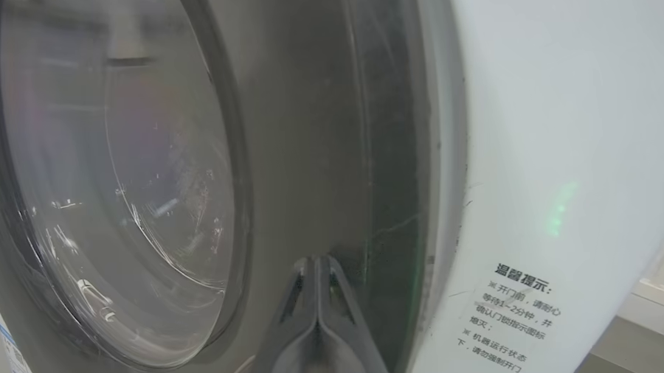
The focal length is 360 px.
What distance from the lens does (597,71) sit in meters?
0.140

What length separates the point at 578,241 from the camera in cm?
14.9

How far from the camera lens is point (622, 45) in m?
0.136

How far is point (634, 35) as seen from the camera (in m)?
0.134

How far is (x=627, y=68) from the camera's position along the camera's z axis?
136mm

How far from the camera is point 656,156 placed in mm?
136

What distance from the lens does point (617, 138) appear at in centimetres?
14.1
